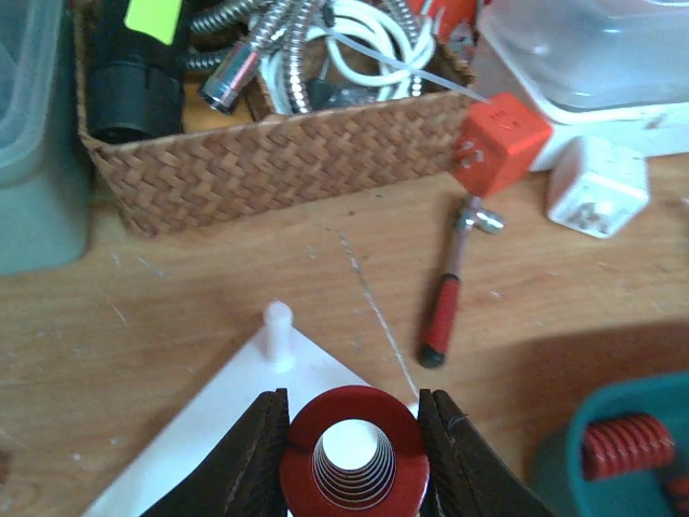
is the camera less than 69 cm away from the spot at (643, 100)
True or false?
True

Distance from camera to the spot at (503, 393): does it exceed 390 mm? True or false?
False

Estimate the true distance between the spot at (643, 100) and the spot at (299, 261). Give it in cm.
30.9

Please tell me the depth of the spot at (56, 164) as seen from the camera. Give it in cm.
22.5

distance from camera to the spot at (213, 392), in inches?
9.2

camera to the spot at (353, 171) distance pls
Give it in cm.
31.3

